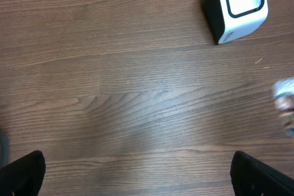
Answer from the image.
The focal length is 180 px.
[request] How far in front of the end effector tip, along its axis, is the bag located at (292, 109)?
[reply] 251 millimeters.
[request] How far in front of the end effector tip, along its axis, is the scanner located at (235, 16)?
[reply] 284 millimeters.
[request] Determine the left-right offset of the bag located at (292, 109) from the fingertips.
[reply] Right 331 millimeters.
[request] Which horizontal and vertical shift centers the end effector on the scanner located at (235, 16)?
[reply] Right 183 millimeters, up 67 millimeters.
